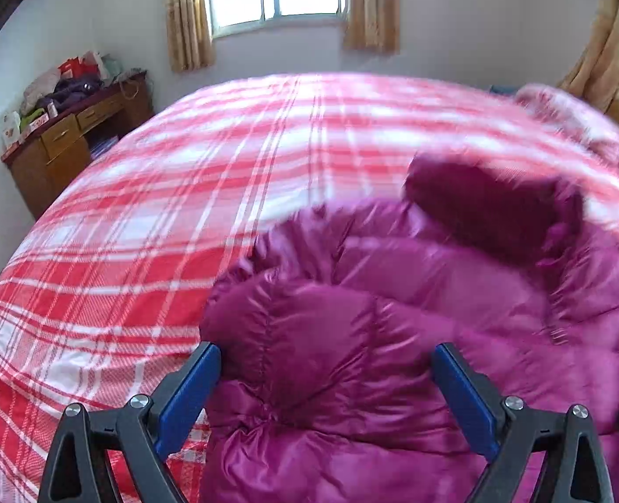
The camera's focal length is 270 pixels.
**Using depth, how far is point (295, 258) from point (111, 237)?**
22.5 centimetres.

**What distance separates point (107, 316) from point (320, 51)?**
187.7 centimetres.

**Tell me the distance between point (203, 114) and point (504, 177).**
62.7 centimetres.

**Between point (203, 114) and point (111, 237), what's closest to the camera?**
Point (111, 237).

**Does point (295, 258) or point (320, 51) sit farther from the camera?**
Point (320, 51).

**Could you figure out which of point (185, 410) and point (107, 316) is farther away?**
Point (107, 316).

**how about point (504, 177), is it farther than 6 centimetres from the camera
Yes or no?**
Yes.

